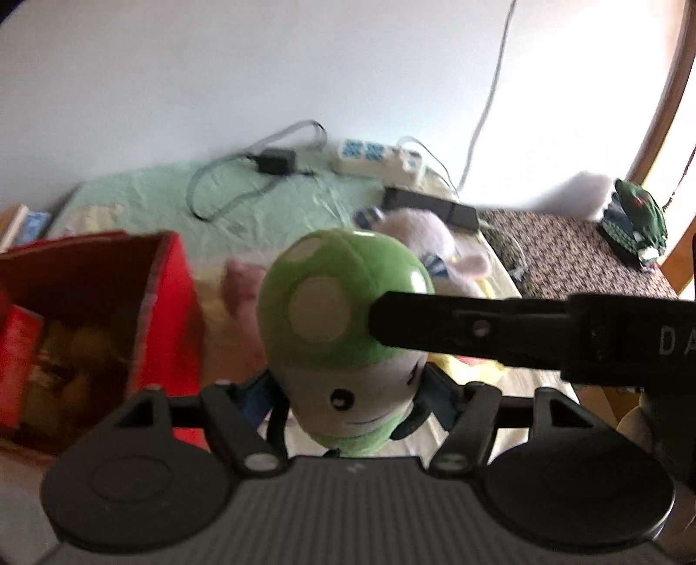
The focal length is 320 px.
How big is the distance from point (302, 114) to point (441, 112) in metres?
0.303

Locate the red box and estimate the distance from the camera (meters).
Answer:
(165, 304), 0.205 meters

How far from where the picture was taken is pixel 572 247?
0.760 metres

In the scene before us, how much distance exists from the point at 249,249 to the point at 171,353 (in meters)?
0.226

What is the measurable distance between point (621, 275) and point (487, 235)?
0.457 m

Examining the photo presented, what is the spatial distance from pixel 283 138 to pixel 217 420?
632 millimetres

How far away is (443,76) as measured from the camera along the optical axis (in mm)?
552

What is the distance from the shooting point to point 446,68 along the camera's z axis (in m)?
0.539

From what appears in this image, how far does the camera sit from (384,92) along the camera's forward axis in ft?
1.849

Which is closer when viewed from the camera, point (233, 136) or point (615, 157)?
point (233, 136)

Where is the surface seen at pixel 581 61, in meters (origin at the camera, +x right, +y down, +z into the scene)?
(0.581, -0.591, 0.526)

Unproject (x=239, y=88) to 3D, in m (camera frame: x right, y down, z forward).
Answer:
(-0.223, -0.374, 0.491)

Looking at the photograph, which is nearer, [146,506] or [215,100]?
[146,506]

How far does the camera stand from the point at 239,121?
0.540 meters

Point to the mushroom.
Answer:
(344,304)

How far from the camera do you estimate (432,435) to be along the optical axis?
279 mm

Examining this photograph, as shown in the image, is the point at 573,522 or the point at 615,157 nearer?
the point at 573,522

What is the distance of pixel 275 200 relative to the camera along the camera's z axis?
495 millimetres

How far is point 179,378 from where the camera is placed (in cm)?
22.4
